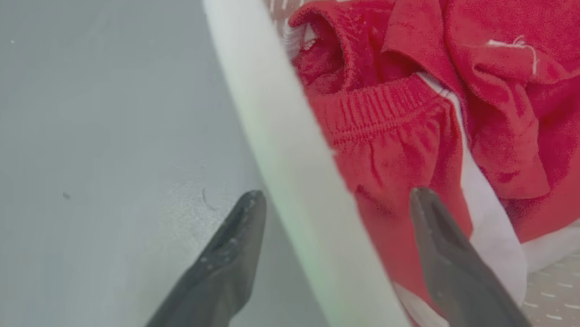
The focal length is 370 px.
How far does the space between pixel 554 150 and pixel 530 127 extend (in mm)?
36

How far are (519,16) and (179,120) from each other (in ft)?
0.661

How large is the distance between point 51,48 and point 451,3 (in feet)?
0.771

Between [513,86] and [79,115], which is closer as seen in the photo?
[513,86]

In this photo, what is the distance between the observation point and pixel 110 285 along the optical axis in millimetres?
222

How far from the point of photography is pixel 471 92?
16.3 cm

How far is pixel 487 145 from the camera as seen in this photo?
6.54 inches

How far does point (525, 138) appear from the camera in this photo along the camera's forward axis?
159 mm

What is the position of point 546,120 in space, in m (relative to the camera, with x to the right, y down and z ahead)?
(0.139, -0.024, 0.180)

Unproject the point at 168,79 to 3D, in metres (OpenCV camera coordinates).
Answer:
(-0.075, -0.052, 0.246)

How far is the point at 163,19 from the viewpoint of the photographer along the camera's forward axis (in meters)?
0.253

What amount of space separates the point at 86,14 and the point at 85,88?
4.8cm

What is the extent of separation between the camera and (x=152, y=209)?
233mm

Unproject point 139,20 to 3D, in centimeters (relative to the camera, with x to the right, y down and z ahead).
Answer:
(-9.4, -9.1, 25.2)

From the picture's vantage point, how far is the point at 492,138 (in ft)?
0.538

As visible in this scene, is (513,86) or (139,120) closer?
(513,86)

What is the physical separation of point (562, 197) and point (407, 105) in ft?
0.362

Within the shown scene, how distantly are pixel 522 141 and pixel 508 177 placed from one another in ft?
0.068

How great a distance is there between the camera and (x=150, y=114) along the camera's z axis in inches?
9.53

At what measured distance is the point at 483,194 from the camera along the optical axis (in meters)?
0.157
